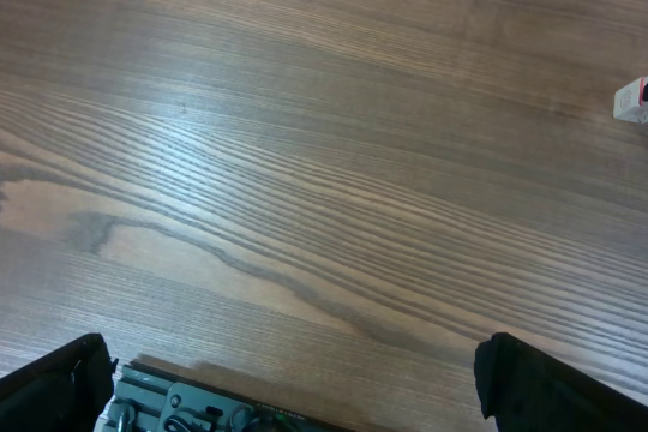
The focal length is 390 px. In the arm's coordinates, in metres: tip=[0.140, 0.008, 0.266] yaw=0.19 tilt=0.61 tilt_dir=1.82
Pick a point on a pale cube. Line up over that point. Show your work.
Pale cube: pixel (630, 101)
Spot straight below the gripper: (309, 298)
Offset right in the image ≈ 0.301 m
Offset up in the image ≈ 0.188 m
Image right, in the arm's axes = (cos(yaw), sin(yaw)) = (cos(0.19), sin(0.19)) = (0.982, 0.189)
Image up, in the arm's axes = (-sin(yaw), cos(yaw)) = (-0.189, 0.982)
Move = offset right × image right + offset up × image up = 0.301 × (0.982, 0.189) + 0.188 × (-0.189, 0.982) = (0.260, 0.242) m
Goal = tip + move = (0.140, 0.008) + (0.260, 0.242) = (0.400, 0.250) m
Distance to move = √(0.260² + 0.242²) = 0.355 m
Lined up to begin with (within 0.02 m)? 0.355 ≥ 0.02, so no
